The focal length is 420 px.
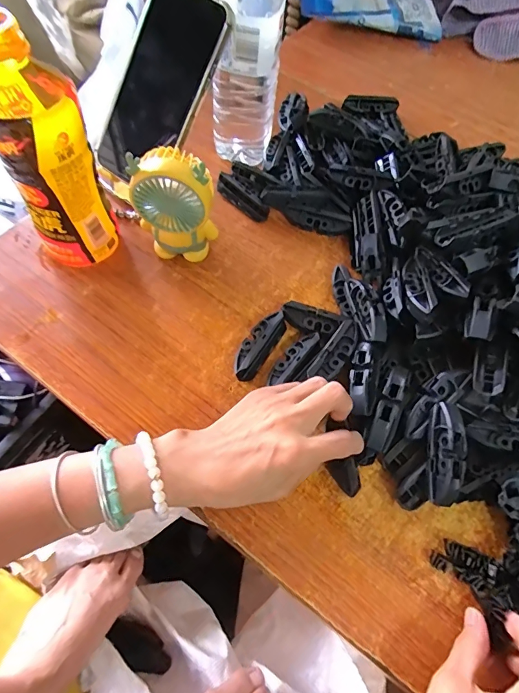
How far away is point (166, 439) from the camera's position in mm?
293

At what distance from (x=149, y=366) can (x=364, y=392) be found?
0.181 meters

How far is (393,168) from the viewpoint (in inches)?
17.72

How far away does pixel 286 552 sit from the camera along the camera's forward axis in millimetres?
299

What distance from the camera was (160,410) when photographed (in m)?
0.340

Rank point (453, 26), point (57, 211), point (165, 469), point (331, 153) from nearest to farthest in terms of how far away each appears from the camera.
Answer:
1. point (165, 469)
2. point (57, 211)
3. point (331, 153)
4. point (453, 26)

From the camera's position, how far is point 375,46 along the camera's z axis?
63.8 cm

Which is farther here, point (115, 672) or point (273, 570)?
point (115, 672)

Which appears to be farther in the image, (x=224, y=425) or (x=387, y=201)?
(x=387, y=201)

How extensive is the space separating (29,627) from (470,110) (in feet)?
2.680

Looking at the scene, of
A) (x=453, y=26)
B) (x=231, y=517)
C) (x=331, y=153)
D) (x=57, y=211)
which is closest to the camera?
(x=231, y=517)

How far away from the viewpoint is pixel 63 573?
46.6cm

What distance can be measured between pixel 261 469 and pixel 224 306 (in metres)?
0.177

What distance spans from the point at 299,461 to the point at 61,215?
0.907 feet

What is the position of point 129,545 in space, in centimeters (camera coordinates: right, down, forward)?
(-15.3, 23.5, 49.1)

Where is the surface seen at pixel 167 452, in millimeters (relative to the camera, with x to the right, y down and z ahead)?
(-62, 72, 283)

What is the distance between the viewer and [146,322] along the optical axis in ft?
1.248

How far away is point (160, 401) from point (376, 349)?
0.185m

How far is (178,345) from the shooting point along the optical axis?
0.370m

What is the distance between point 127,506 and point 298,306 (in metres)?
0.212

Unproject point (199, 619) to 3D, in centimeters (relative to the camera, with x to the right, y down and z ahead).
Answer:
(-7.6, 34.6, 52.8)

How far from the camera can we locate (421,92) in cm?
58.7
